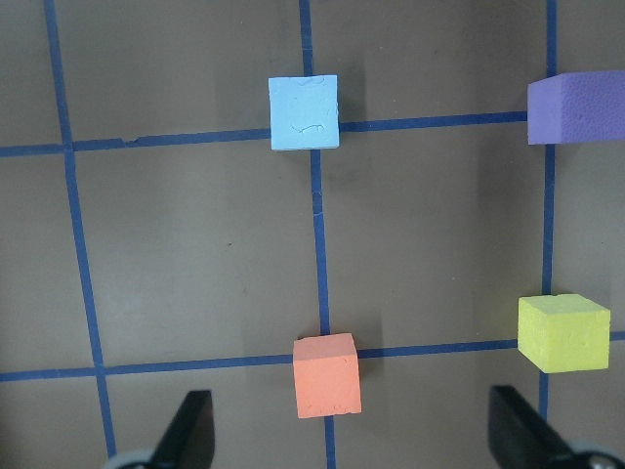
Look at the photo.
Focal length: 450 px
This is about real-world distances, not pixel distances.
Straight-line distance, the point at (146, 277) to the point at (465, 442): 391 mm.
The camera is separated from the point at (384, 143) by 452 mm.
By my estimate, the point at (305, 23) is 433 mm from the camera.
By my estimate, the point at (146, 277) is 471 mm from the camera.
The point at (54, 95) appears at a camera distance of 440 mm.
